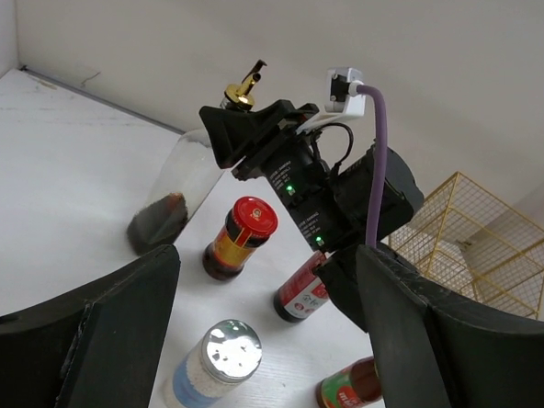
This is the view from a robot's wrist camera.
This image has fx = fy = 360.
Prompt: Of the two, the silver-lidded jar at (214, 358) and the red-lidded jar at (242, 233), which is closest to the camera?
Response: The silver-lidded jar.

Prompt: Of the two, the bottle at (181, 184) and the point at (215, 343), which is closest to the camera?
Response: The point at (215, 343).

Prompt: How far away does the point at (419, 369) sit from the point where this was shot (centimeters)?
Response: 8.5 centimeters.

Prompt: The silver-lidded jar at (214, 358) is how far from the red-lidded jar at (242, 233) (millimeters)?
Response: 179 millimeters.

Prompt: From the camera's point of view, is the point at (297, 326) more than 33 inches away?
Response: No.

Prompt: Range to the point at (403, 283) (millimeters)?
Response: 99 millimeters.

